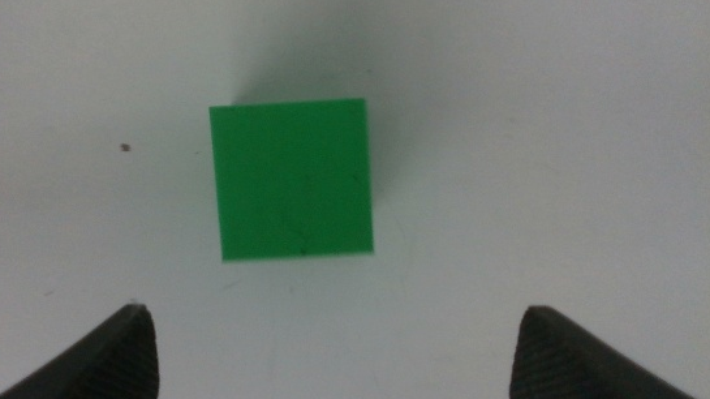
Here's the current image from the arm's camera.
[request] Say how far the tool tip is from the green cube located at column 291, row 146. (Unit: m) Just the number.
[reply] 0.079
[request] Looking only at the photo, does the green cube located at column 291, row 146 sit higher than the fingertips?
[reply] yes
